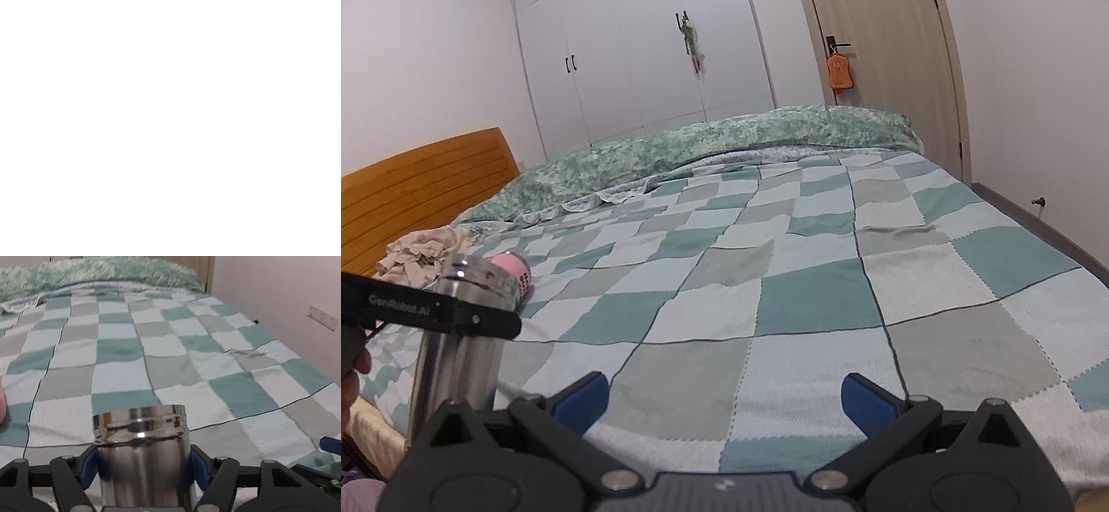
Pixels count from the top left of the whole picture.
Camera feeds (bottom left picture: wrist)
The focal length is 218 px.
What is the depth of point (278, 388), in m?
0.36
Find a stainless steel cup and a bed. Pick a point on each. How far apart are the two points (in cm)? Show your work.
Stainless steel cup: pixel (141, 450), depth: about 10.8 cm
Bed: pixel (176, 363), depth: about 42.5 cm
Gap across the image: about 10.7 cm
Depth gap = 42.5 - 10.8 = 31.7 cm
Distance = sqrt(gap across the image^2 + depth gap^2) = sqrt(10.7^2 + 31.7^2) = 33.5 cm
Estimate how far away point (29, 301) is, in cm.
75.1
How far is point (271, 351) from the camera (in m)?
0.47
